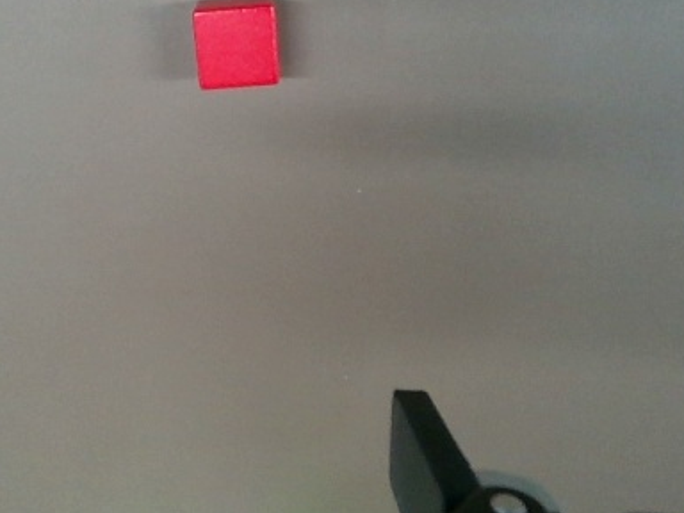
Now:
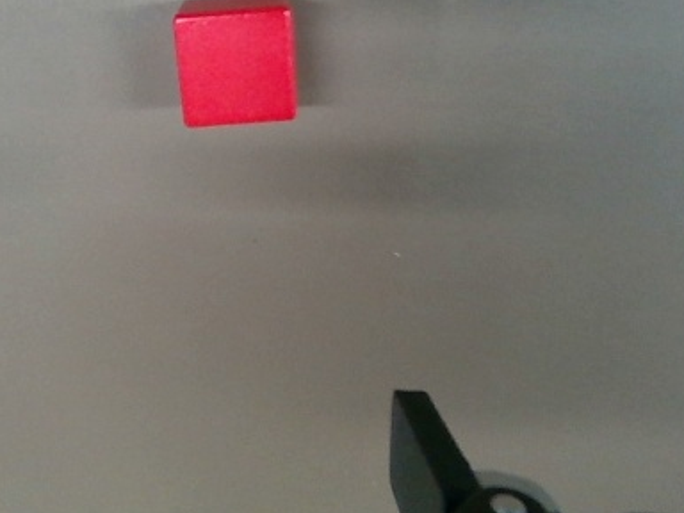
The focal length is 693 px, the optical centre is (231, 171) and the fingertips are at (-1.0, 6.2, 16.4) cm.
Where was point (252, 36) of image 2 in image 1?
[247, 25]
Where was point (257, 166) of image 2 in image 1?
[251, 121]
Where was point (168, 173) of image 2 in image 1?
[186, 126]
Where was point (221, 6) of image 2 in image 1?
[226, 4]
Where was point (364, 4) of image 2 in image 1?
[331, 1]
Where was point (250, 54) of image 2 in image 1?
[246, 38]
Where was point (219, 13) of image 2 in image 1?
[225, 9]
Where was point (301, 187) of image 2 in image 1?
[285, 137]
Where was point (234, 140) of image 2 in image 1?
[234, 100]
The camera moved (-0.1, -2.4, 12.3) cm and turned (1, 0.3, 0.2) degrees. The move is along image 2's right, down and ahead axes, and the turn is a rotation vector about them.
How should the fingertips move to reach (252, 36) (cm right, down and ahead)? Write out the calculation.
Match in image 1: (247, 25)
Lens distortion: small
With the camera's turn undone = (247, 25) rotated by (-1, -0.3, -0.2) degrees = (243, 38)
Shift in x = 243 − 252 = -9 px, too small to triangulate
Depth ≈ 28.6 cm
Right of the camera = (x − centre x) × depth / focal length = (252 − 231) × 28.6 / 693 = 0.9 cm
Down from the camera = (y − centre y) × depth / focal length = (36 − 171) × 28.6 / 693 = -5.6 cm
Offset = (right, down, depth) − fingertips = (0.9, -5.6, 28.6) − (-1.0, 6.2, 16.4) = (1.9, -11.8, 12.2) cm
If I closed now, would that point be between the fingertips? no
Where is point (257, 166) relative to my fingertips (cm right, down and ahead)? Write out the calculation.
Match in image 1: (251, 121)
Lens distortion: small
With the camera's turn undone = (251, 121) rotated by (-1, -0.3, -0.2) degrees = (247, 133)
Shift in y = 133 − 166 = -33 px
Pixels from centre = 133 − 171 = -38 px
Depth = (focal length × move down − pixels from centre × move ahead) / shift = (693 × (-2.4) − (-38) × 12.3) / (-33) = (-1663.2 − (-467.4)) / (-33) = -1195.8 / (-33) = 36.2 cm
Right of the camera = (x − centre x) × depth / focal length = (257 − 231) × 36.2 / 693 = 1.4 cm
Down from the camera = (y − centre y) × depth / focal length = (166 − 171) × 36.2 / 693 = -0.3 cm
Offset = (right, down, depth) − fingertips = (1.4, -0.3, 36.2) − (-1.0, 6.2, 16.4) = (2.4, -6.5, 19.8) cm
If I closed now, would that point be between the fingertips? no
